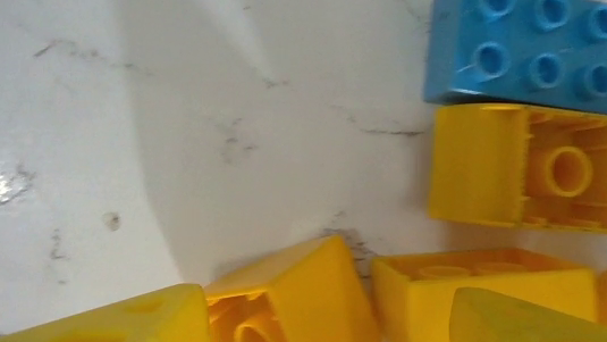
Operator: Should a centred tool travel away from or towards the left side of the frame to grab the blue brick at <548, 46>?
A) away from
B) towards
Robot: A)
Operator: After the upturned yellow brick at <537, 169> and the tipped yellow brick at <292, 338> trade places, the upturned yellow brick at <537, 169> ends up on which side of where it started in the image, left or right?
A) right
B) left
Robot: B)
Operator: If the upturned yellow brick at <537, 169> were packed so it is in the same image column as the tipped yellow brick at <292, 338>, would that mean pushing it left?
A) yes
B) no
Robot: A)
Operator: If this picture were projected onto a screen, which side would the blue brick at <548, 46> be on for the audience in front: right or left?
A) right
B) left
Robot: A)
